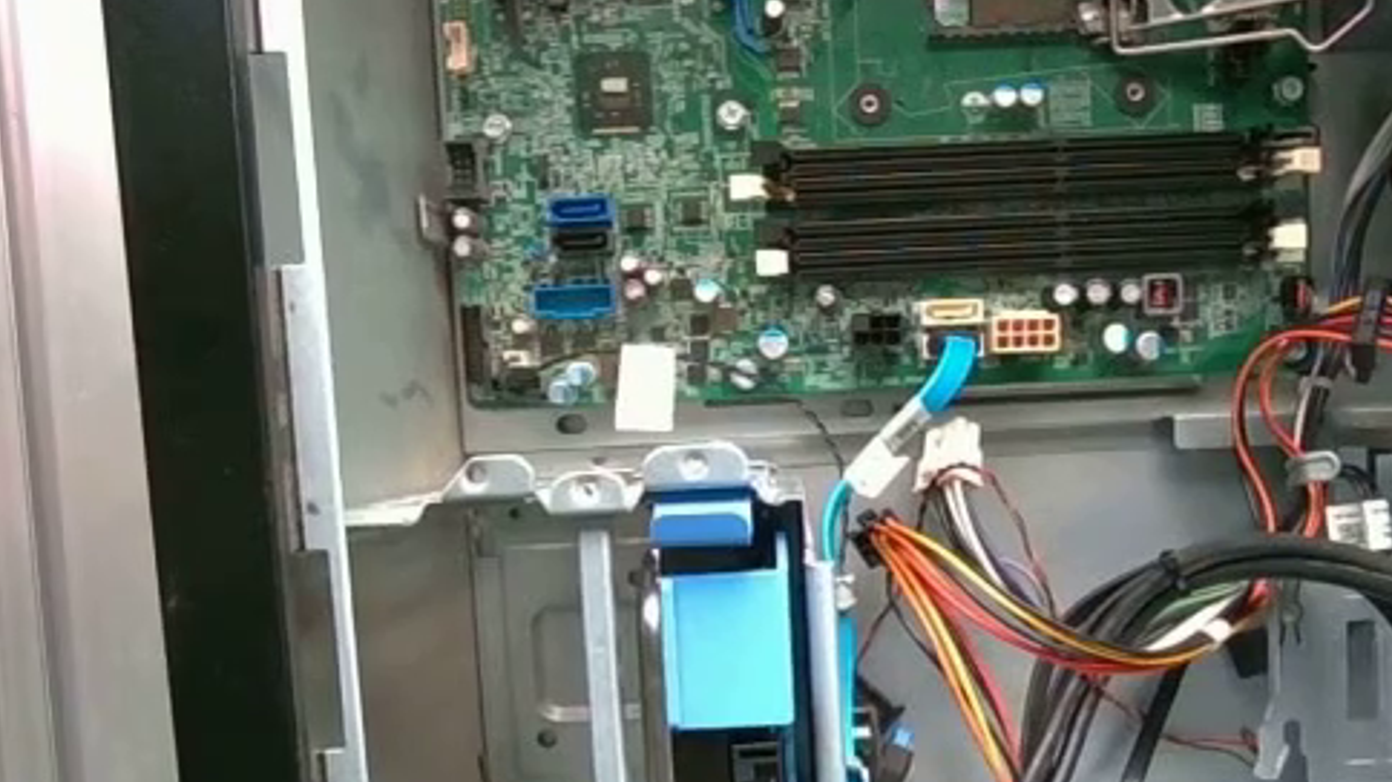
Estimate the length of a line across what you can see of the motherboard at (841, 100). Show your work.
Actual size ~ 24.6 cm
Edges: (445, 111), (1307, 88)
Size in pixels = sqrt((1307 - 445)**2 + (111 - 88)**2) = 862 px
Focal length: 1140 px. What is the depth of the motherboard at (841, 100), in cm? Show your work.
Distance from the camera = focal length * actual size / size in pixels = 1140 * 24.6 / 862 = 32.5 cm
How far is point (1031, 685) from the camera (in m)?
0.303
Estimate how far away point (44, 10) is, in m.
0.336
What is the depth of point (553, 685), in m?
0.350
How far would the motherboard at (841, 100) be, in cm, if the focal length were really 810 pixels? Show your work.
Distance from the camera = focal length * actual size / size in pixels = 810 * 24.6 / 862 = 23.1 cm
